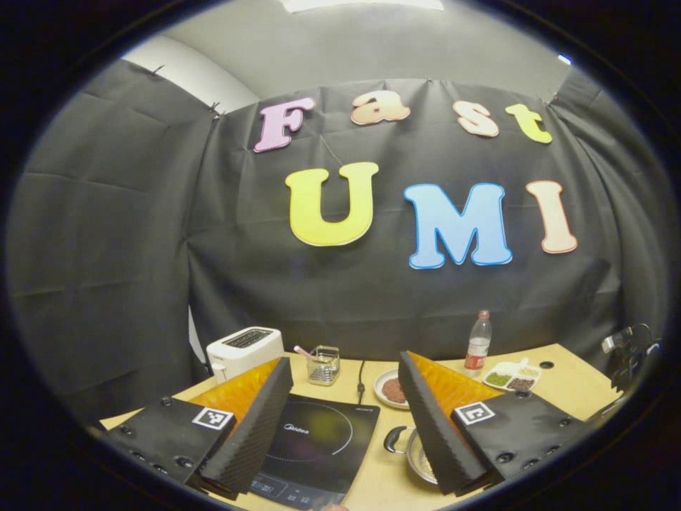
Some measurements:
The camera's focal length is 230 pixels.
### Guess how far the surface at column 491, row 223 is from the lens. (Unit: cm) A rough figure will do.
Roughly 65 cm.

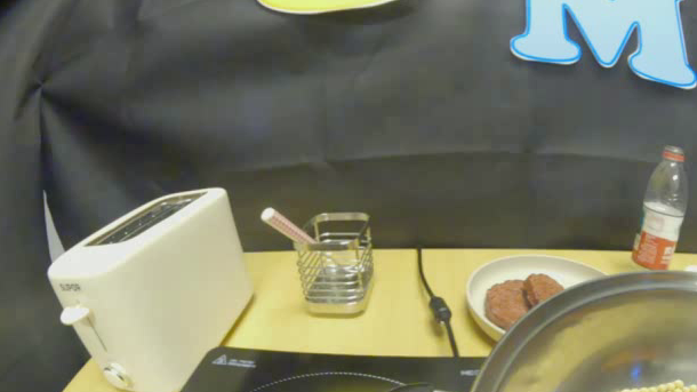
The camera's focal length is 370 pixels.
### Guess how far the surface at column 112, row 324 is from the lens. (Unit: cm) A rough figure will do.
Roughly 27 cm.

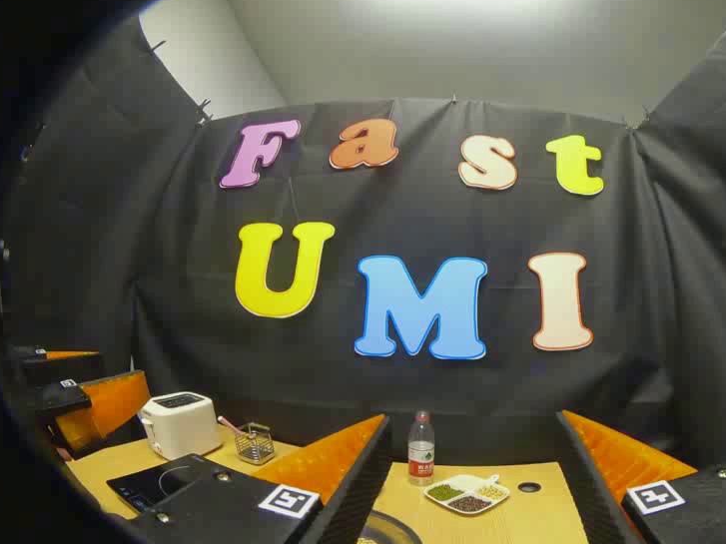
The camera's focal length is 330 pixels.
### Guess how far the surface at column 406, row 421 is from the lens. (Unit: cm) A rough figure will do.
Roughly 77 cm.

